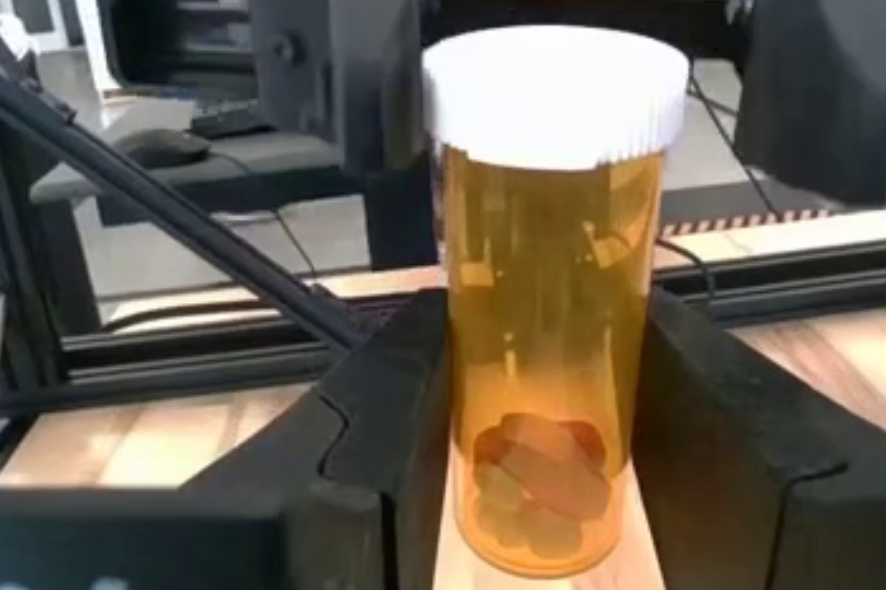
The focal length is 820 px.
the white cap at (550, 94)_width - 2.6 cm.
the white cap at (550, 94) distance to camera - 7.7 cm.
